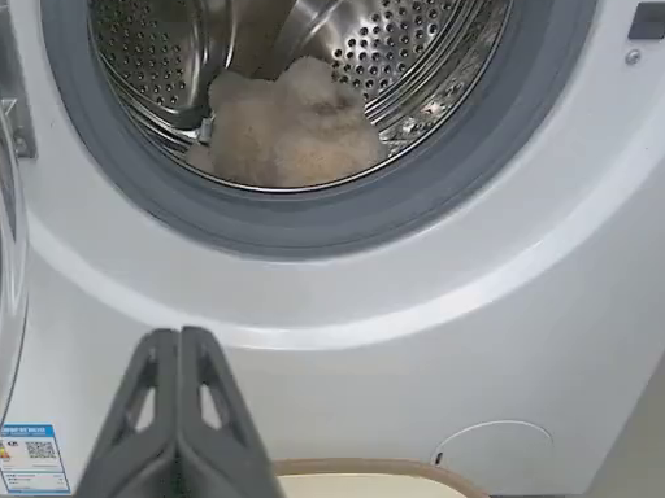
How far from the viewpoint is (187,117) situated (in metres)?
0.795

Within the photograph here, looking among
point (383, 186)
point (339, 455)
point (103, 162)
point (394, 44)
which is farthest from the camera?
point (394, 44)

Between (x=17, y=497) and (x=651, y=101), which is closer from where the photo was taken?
(x=651, y=101)

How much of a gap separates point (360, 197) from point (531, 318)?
0.550ft

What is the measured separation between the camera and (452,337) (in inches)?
21.52

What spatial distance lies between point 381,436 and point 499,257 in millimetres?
200

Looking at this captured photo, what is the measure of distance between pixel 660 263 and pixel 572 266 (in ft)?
0.216

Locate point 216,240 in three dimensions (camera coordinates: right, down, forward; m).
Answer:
(-0.090, -0.006, 0.491)

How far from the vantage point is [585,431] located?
0.634 metres

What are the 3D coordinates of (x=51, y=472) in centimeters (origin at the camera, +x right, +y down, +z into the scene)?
(-27.9, 22.7, 58.3)

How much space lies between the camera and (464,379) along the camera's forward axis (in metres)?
0.574

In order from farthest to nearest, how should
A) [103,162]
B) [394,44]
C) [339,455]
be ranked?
[394,44]
[339,455]
[103,162]

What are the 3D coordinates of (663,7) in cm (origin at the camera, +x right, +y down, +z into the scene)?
(19.7, -14.6, 44.6)

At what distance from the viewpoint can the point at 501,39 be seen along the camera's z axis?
474mm

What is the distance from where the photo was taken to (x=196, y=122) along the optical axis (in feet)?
2.623

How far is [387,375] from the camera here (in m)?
0.562

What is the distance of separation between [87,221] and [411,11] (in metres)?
0.469

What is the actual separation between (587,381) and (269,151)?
358mm

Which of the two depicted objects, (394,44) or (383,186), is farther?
(394,44)

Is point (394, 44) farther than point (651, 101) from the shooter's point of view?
Yes

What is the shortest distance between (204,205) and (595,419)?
40.8 cm

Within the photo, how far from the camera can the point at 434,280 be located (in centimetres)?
53.4

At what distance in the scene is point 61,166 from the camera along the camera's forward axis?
43.5cm
